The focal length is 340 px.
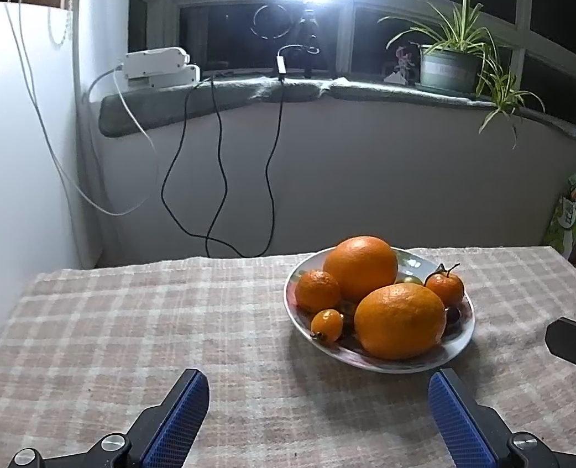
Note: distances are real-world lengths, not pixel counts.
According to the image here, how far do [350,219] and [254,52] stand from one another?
0.937 meters

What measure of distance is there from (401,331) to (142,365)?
216 millimetres

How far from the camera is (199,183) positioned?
2.063 ft

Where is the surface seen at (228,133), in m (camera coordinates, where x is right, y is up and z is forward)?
(-0.110, 0.184, 0.596)

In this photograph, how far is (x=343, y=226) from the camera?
73.1cm

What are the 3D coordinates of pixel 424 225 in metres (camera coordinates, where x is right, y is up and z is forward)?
(0.316, 0.025, 0.753)

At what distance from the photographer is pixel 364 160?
663mm

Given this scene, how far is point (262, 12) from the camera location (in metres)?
1.164

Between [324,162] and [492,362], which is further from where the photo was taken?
[324,162]

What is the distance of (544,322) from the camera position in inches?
11.63

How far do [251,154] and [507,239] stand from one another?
0.715 metres

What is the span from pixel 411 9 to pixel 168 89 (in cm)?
115.0

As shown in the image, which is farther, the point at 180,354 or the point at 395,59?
the point at 395,59

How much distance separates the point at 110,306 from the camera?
328mm

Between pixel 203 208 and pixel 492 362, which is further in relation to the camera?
pixel 203 208

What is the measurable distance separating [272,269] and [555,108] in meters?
1.971

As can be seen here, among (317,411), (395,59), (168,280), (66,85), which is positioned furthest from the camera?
(395,59)

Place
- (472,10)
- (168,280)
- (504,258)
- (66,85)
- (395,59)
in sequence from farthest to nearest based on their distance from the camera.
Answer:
(395,59) → (472,10) → (66,85) → (504,258) → (168,280)

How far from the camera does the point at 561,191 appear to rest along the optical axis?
747mm

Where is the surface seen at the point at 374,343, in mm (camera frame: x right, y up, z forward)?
(63, -80, 235)

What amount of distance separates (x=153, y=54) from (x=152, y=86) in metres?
0.071

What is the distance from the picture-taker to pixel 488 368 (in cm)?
24.8

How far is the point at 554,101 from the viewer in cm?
137.4
